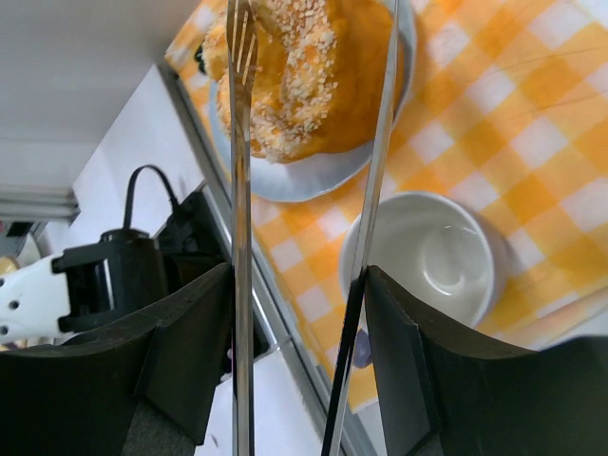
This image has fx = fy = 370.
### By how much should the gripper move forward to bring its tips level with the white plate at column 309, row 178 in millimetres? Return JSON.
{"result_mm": 145}

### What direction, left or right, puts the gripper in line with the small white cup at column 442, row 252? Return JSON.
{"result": "right"}

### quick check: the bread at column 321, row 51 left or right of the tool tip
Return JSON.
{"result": "right"}

